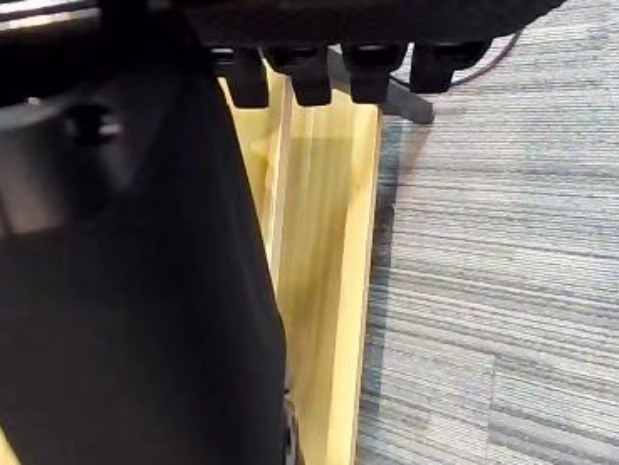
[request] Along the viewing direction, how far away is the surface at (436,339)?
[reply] 63.6 cm
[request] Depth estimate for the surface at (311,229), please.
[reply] 57.6 cm
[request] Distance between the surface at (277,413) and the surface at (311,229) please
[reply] 49.9 cm
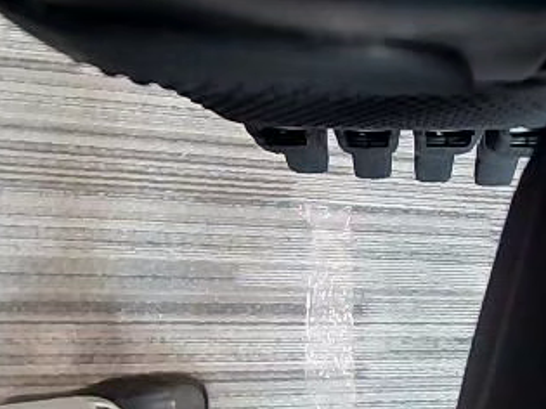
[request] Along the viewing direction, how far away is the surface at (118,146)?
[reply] 56.2 cm
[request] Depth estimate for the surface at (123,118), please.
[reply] 56.7 cm
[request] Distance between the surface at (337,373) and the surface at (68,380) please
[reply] 24.7 cm
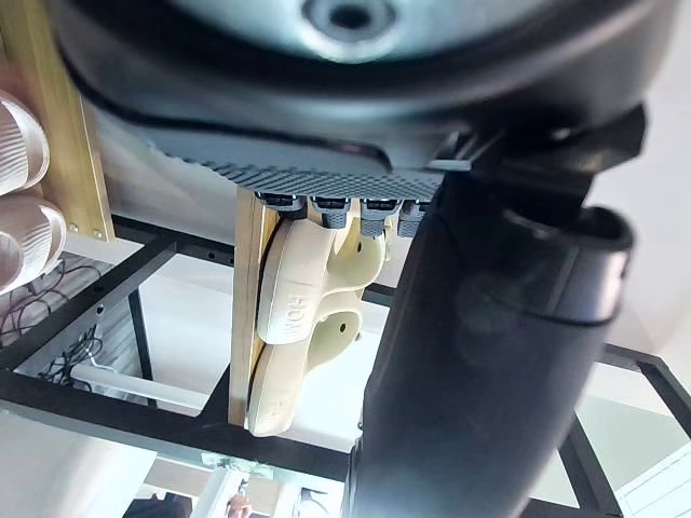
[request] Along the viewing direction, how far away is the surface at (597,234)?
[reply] 4.7 cm
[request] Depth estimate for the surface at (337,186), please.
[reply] 6.9 cm
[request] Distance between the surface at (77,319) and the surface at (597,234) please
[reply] 42.6 cm
